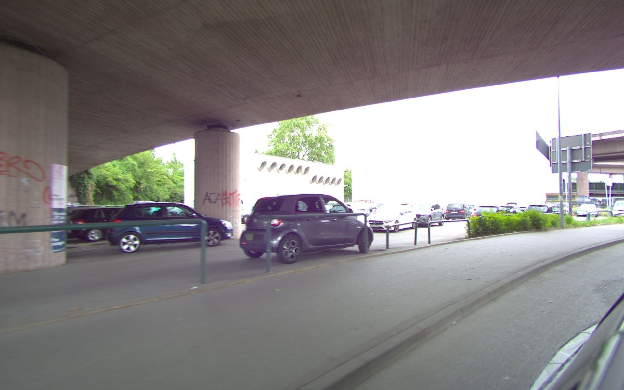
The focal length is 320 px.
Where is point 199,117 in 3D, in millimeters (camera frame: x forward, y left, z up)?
(13213, 4460, 2908)

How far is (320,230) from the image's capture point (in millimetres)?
7512

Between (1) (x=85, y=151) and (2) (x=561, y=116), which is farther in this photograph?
(1) (x=85, y=151)

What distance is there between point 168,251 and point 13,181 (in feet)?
13.0

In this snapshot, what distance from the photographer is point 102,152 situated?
18.8m

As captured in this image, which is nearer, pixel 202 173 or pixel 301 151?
pixel 202 173

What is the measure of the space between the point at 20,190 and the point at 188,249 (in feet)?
13.8

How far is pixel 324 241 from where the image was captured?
7.55 m

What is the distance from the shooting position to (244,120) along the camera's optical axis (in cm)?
1380

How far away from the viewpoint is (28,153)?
697 cm

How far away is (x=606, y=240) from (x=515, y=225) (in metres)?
3.94

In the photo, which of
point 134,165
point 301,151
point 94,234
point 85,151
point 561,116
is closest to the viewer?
point 94,234

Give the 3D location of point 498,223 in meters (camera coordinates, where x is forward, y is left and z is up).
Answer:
(14.15, -8.34, -1.37)

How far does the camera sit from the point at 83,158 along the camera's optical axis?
2006 cm

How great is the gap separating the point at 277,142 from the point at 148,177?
2267 centimetres

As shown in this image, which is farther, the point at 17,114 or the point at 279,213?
the point at 17,114

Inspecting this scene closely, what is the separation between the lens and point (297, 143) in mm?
64229

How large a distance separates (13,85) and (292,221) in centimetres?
651

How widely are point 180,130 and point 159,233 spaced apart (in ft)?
20.6

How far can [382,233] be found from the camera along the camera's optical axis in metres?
16.1

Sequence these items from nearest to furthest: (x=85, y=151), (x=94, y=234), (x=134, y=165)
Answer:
(x=94, y=234)
(x=85, y=151)
(x=134, y=165)

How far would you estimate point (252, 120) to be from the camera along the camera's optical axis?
45.6ft

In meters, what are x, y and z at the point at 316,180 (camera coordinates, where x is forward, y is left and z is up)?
(43.28, -1.19, 1.33)
